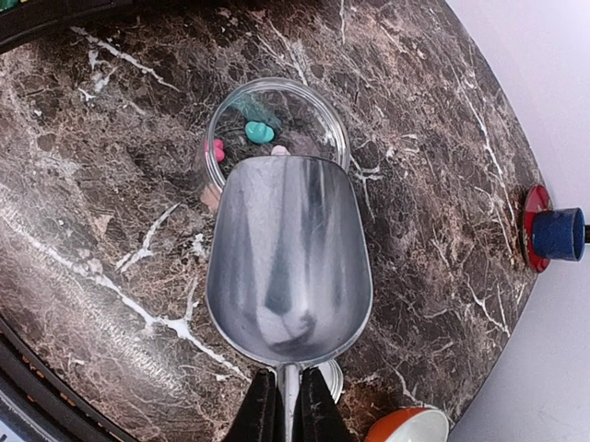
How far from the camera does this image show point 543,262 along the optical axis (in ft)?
1.410

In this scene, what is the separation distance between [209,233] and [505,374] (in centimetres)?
51.9

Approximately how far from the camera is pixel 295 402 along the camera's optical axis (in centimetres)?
7.6

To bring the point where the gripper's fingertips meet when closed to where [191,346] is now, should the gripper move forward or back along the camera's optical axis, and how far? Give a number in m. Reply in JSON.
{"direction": "forward", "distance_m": 0.145}

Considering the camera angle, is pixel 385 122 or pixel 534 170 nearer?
pixel 385 122

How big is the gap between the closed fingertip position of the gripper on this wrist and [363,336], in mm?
231

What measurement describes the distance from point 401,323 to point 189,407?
0.234 meters

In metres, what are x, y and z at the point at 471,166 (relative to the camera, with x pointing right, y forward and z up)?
(0.253, 0.377, 0.076)

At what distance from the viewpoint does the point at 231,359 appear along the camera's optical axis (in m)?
0.251

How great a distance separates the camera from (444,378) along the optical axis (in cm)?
35.0

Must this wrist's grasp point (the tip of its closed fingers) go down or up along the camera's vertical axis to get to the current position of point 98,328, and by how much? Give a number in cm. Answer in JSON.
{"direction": "down", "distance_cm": 3.3}

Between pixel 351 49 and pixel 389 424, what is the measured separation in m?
0.404

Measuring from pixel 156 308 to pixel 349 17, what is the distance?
1.192 feet

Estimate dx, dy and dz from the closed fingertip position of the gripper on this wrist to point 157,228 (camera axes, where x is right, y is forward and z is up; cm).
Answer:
(-10.1, 14.0, 4.6)

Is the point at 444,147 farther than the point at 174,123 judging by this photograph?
Yes

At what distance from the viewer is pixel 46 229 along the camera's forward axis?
0.198 m

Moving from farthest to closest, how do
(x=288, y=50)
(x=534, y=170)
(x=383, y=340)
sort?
(x=534, y=170) → (x=383, y=340) → (x=288, y=50)

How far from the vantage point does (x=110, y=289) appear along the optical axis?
0.712ft

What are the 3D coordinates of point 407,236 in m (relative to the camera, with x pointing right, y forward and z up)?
(0.132, 0.325, -0.016)

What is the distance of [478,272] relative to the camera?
37.6cm

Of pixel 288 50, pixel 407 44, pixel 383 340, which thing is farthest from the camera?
pixel 407 44

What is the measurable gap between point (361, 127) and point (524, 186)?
36.3 centimetres

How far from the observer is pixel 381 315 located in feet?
1.016

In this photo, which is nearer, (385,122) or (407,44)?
(385,122)

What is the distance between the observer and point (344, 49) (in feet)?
1.000

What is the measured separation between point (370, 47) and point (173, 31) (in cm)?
21.6

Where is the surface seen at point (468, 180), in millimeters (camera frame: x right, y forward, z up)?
(245, 372, 56)
